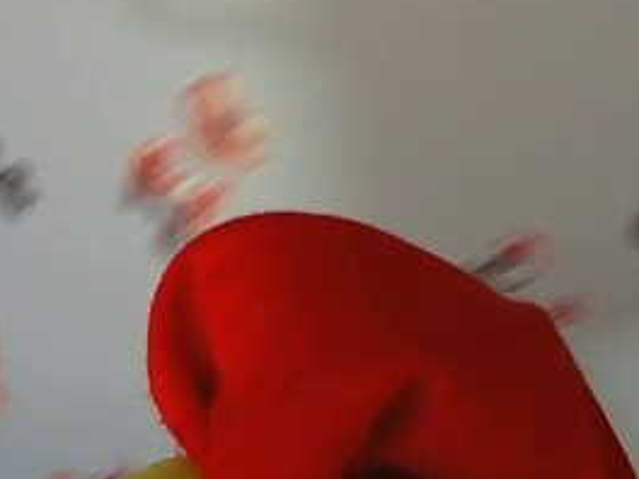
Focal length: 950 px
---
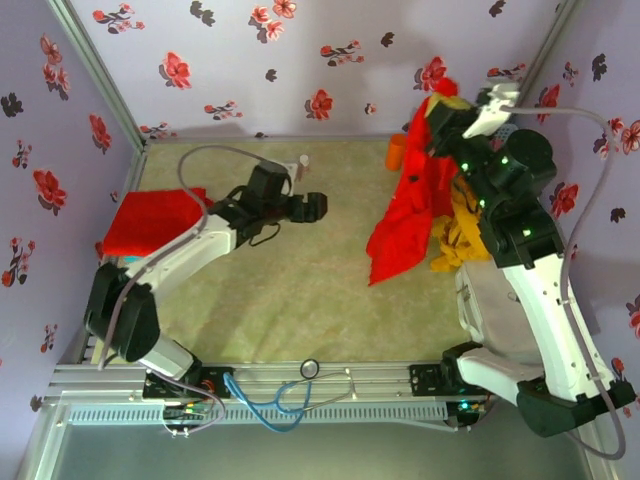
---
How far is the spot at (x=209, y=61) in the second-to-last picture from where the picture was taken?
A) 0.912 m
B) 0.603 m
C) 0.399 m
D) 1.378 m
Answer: B
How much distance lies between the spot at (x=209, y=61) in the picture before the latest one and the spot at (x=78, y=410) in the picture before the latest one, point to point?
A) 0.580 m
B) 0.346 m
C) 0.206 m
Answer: B
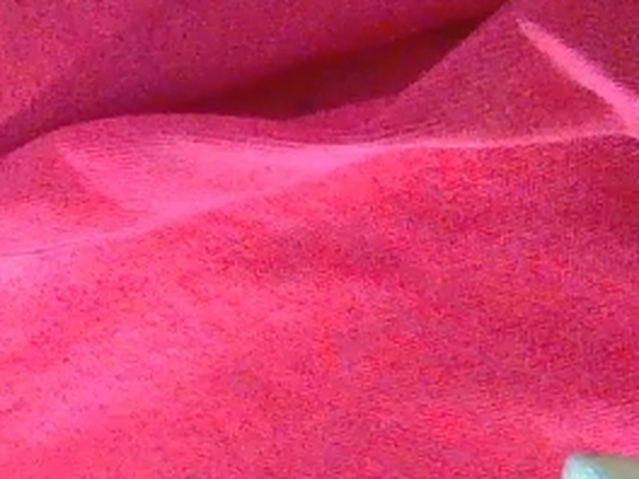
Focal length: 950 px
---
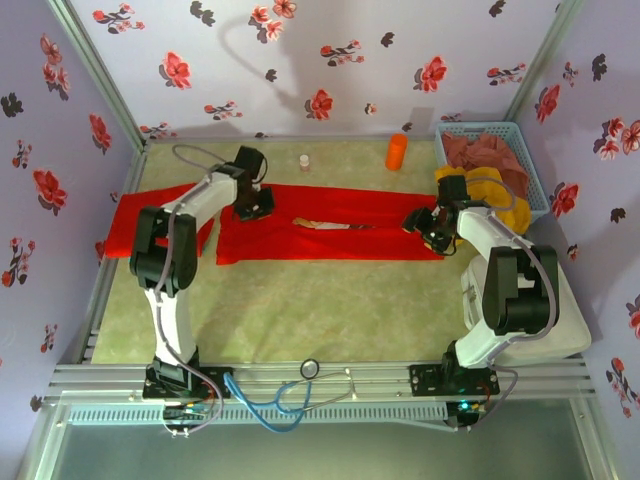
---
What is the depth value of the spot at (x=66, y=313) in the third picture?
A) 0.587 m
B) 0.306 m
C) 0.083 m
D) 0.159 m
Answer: D
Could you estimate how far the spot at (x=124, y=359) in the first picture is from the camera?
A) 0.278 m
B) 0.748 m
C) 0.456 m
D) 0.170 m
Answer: B
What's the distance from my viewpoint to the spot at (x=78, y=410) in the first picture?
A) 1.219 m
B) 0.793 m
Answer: B
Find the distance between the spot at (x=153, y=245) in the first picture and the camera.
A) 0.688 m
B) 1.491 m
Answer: A
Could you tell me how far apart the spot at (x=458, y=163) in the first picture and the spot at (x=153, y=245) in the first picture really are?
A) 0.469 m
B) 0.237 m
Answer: B
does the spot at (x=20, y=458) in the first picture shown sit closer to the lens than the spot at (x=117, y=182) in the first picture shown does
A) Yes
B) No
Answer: B
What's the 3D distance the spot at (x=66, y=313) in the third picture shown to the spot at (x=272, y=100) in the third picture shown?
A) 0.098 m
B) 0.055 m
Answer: B
